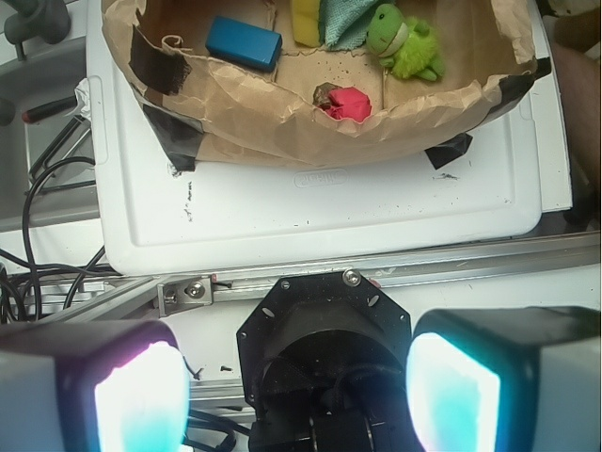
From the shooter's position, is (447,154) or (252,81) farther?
(447,154)

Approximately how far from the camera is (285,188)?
286 millimetres

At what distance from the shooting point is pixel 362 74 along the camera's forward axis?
0.918 feet

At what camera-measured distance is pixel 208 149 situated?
0.235m

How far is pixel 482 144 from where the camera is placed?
0.282 meters

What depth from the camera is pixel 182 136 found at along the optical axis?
0.720 feet

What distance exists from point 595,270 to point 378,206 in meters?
0.241

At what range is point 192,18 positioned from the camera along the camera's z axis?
27.7 cm

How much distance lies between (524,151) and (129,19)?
1.108 feet

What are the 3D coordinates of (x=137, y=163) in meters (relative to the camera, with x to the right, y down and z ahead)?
(-0.139, -0.062, 0.288)

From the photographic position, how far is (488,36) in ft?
0.700

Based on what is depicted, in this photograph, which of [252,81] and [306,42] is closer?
[252,81]

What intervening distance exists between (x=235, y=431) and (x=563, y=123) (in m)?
0.445

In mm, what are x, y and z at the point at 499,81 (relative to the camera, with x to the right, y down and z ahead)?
(114, -78, 155)

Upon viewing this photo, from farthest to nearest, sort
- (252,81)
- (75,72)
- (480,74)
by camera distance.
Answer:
(75,72), (480,74), (252,81)

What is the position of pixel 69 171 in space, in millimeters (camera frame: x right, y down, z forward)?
(-244, -64, 336)

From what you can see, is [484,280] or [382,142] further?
[484,280]

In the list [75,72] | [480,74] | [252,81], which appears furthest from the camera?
[75,72]

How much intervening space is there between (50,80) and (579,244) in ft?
1.989

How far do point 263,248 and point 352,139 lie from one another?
14.7 cm

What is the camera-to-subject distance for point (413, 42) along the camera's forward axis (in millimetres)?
243

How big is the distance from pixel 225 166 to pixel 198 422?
0.245 meters

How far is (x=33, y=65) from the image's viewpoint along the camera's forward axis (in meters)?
0.329
